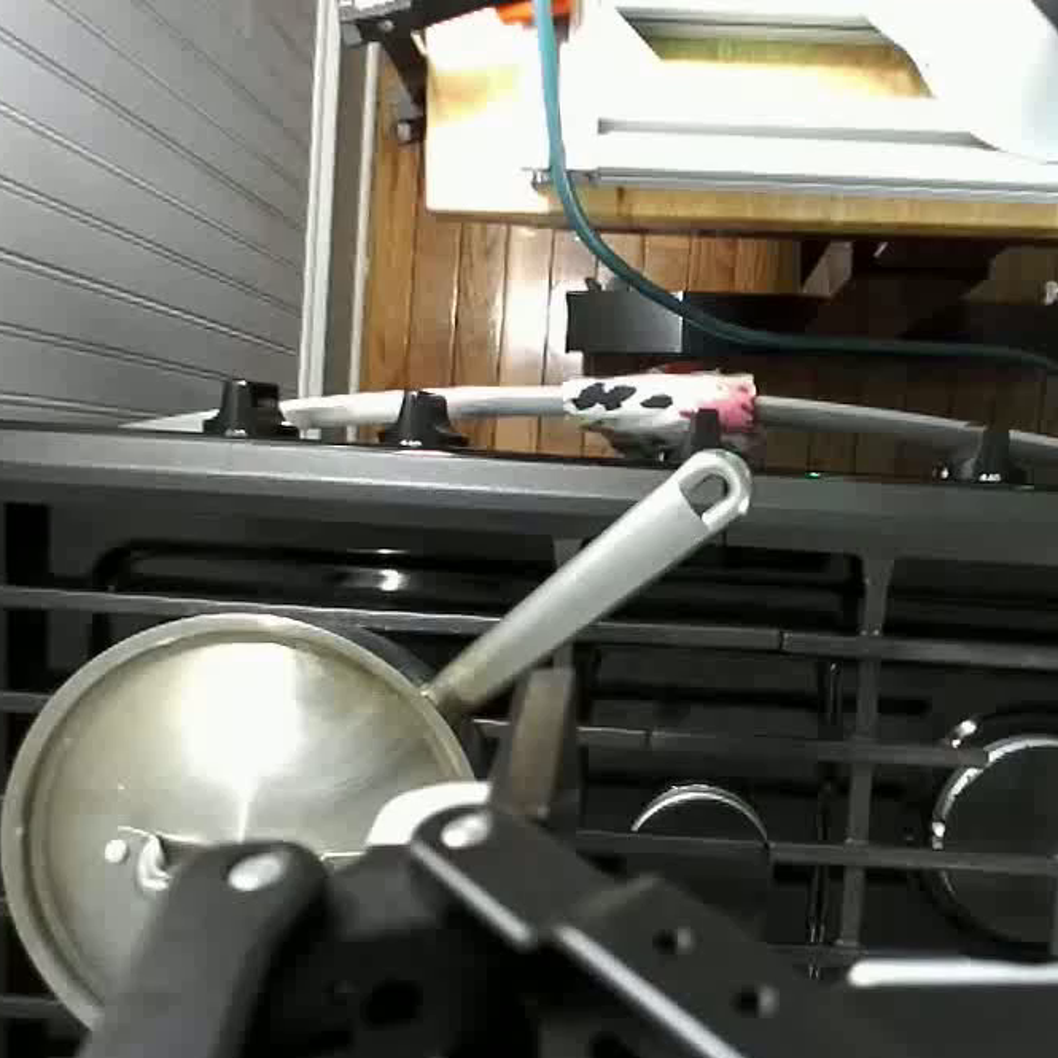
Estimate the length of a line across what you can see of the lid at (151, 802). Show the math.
Real size ≈ 18.1 cm
Edges: (7, 895), (383, 655)
Apparent size = √((383 − 7)² + (895 − 655)²) = 446 px
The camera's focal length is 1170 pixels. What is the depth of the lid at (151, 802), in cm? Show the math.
Depth = focal length × real size / apparent size = 1170 × 18.1 / 446 = 47.5 cm
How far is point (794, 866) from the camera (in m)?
0.593
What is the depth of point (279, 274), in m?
1.244
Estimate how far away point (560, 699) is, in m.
0.147
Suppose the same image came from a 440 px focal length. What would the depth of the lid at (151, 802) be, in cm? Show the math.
Depth = focal length × real size / apparent size = 440 × 18.1 / 446 = 17.9 cm
